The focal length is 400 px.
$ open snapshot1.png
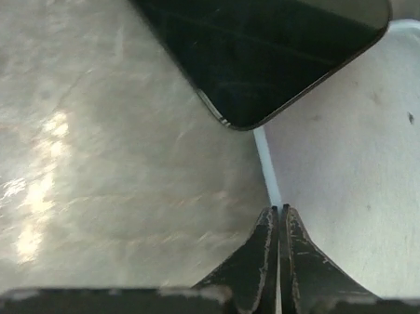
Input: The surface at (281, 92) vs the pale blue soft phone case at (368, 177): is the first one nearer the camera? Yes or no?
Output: Yes
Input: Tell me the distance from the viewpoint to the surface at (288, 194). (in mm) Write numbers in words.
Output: One hundred fifty-nine millimetres
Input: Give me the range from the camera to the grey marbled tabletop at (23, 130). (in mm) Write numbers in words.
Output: One hundred forty-nine millimetres
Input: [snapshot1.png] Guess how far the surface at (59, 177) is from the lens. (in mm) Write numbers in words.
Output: One hundred fifty-two millimetres
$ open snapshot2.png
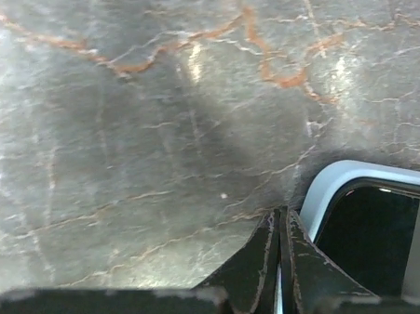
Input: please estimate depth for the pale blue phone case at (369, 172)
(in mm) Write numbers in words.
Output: One hundred forty-four millimetres
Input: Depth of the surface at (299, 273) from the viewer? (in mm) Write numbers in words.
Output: Eighty-three millimetres
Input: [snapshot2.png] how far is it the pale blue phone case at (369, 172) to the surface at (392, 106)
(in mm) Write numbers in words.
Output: Twenty-seven millimetres
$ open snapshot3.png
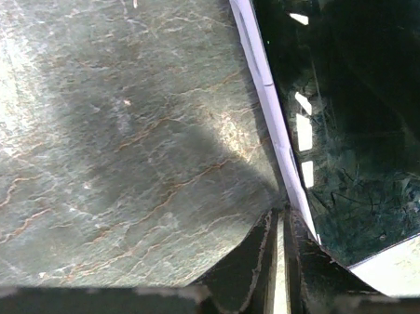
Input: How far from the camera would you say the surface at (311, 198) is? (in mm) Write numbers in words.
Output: One hundred thirty-nine millimetres
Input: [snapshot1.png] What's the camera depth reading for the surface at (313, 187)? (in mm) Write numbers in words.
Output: One hundred fifty-nine millimetres
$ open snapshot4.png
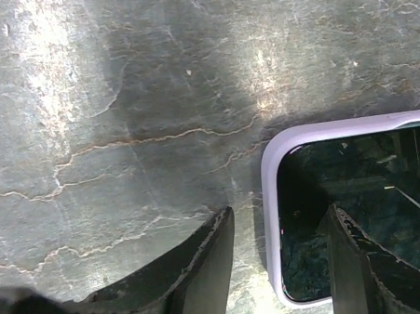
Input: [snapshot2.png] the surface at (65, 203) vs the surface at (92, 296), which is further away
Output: The surface at (65, 203)
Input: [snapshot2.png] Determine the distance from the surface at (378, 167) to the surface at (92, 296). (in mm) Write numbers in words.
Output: One hundred thirty-four millimetres
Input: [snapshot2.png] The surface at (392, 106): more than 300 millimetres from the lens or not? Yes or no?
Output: No
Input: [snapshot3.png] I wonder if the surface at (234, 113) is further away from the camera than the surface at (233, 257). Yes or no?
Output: Yes
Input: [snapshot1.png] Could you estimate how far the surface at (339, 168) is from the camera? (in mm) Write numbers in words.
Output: One hundred fifty-nine millimetres
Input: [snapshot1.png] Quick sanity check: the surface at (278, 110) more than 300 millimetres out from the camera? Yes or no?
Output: No
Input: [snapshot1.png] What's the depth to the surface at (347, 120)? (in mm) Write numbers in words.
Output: One hundred fifty-four millimetres
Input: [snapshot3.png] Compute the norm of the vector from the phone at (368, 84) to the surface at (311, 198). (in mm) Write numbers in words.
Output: Forty-five millimetres
